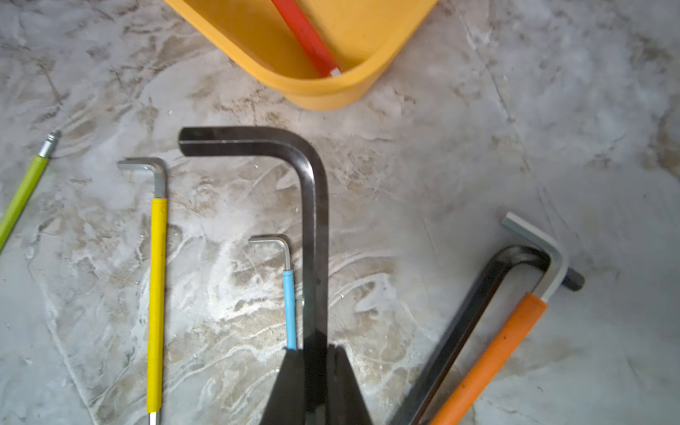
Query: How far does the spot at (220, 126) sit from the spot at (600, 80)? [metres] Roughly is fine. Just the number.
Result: 0.25
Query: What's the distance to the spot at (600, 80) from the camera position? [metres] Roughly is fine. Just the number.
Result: 0.19
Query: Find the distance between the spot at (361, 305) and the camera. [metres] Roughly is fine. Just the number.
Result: 0.19
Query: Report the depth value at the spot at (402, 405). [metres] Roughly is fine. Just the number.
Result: 0.19
